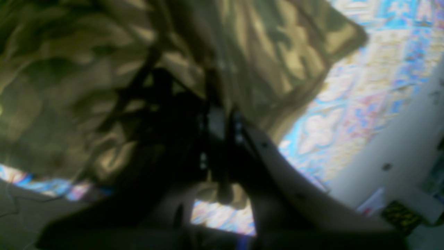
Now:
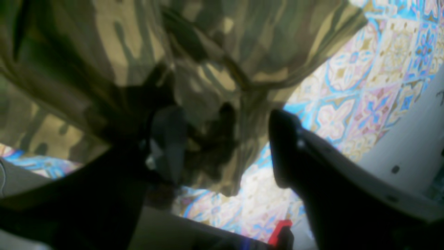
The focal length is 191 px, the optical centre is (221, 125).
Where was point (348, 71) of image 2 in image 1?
[334, 84]
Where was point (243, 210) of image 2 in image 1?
[236, 212]
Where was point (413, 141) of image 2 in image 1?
[405, 140]
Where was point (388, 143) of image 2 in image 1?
[378, 144]
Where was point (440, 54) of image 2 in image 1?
[433, 56]
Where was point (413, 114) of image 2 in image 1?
[404, 116]
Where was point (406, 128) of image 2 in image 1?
[397, 129]
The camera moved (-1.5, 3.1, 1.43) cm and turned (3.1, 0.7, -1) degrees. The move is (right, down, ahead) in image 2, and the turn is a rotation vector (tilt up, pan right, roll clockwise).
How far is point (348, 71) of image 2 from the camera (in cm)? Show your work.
Match in image 1: (334, 84)
Lens distortion: small
Without the rotation = (334, 84) rotated by (-3.1, -0.7, 1) degrees = (330, 97)
Parallax in y = 97 - 71 = 26 px
Pixels from centre = 97 - 125 = -28 px
Depth = (focal length × move down - pixels from centre × move ahead) / parallax = (191 × 3.1 - (-28) × 1.43) / 26 = (592.1 - (-40.04)) / 26 = 632.14 / 26 = 24.3 cm
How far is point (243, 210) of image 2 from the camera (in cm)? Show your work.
Match in image 1: (236, 212)
Lens distortion: small
Without the rotation = (236, 212) rotated by (-3.1, -0.7, 1) degrees = (232, 225)
Parallax in y = 225 - 210 = 15 px
Pixels from centre = 225 - 125 = 100 px
Depth = (focal length × move down - pixels from centre × move ahead) / parallax = (191 × 3.1 - 100 × 1.43) / 15 = (592.1 - 143) / 15 = 449.1 / 15 = 29.9 cm
